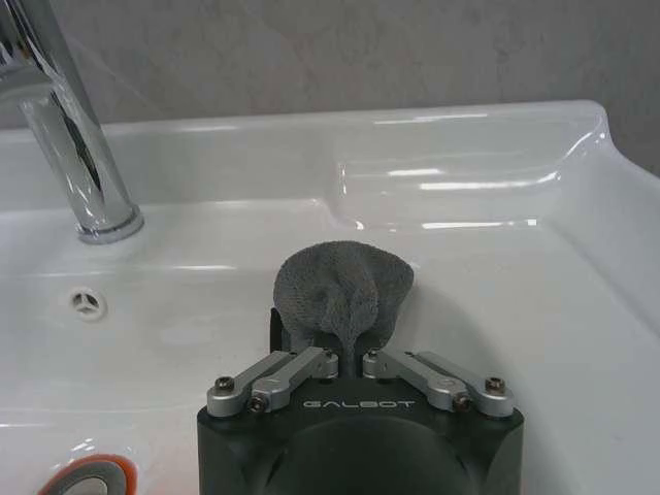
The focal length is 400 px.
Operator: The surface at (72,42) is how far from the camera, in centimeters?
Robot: Roughly 31.1 centimeters.
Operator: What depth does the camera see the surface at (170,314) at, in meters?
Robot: Maybe 0.295 meters.
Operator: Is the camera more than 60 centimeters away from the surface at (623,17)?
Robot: No
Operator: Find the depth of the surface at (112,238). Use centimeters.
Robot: 31.2 centimeters from the camera.
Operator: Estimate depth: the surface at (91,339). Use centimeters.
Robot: About 30.3 centimeters from the camera.
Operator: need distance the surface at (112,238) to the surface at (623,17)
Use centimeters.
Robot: I'd say 42.7 centimeters.
